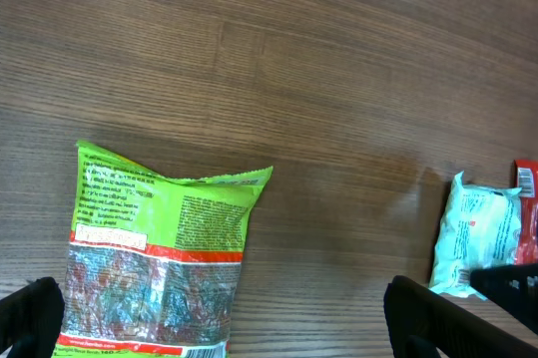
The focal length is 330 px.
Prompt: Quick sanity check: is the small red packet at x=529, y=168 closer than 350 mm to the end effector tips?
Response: no

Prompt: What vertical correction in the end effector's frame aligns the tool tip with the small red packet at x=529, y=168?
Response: 76 mm down

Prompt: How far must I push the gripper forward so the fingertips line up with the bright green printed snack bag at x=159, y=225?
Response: approx. 120 mm

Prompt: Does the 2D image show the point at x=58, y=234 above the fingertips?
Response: yes

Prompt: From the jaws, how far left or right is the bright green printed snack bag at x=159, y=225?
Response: 46 mm left

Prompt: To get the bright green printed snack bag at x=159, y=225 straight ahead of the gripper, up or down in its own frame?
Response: down

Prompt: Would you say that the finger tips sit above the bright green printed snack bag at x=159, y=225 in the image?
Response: no

